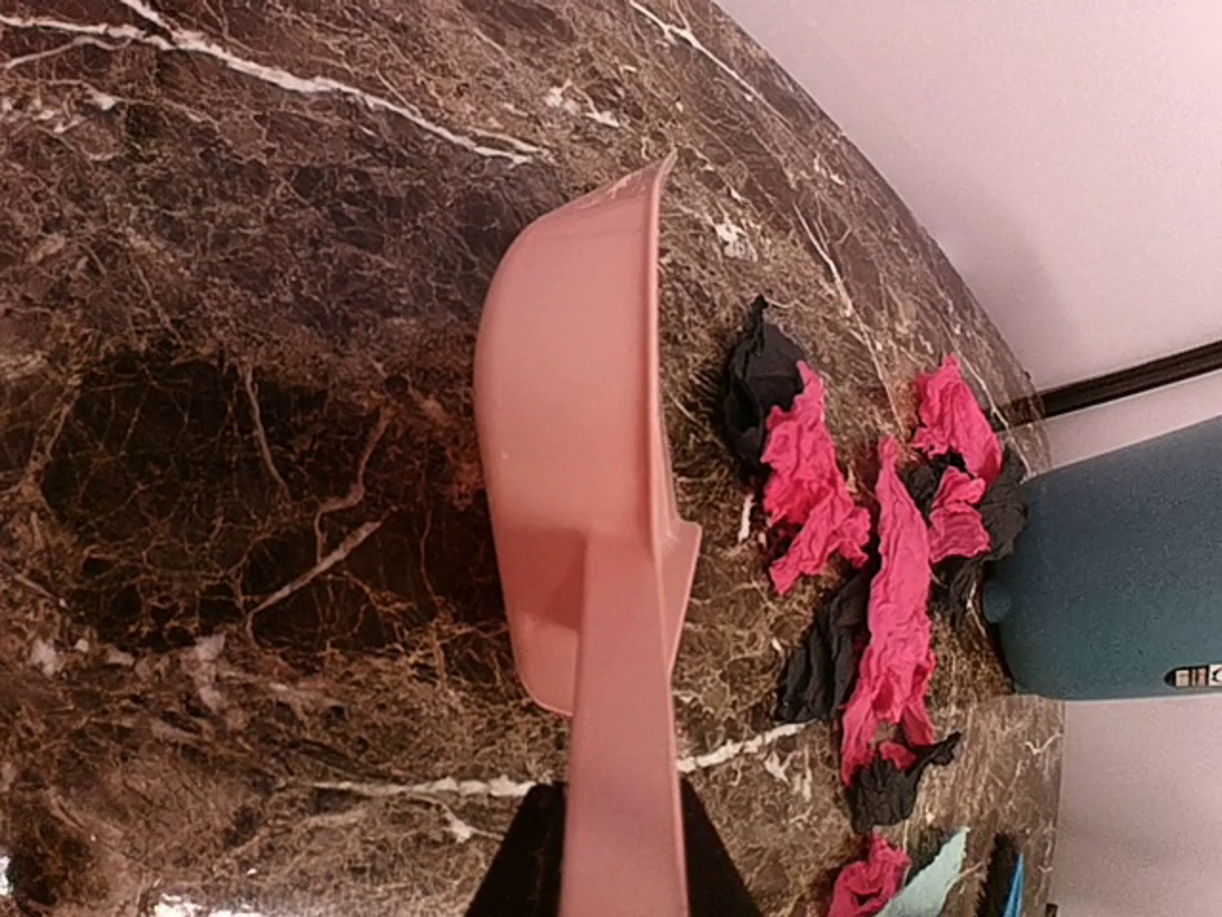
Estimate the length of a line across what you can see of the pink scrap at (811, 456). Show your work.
Physical span ~ 9.7 cm
Edge pixels: (801, 363), (823, 567)
Span in pixels = sqrt((823 - 801)**2 + (567 - 363)**2) = 205 px
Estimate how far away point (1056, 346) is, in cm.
73.8
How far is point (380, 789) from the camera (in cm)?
16.0
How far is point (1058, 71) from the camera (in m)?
0.40
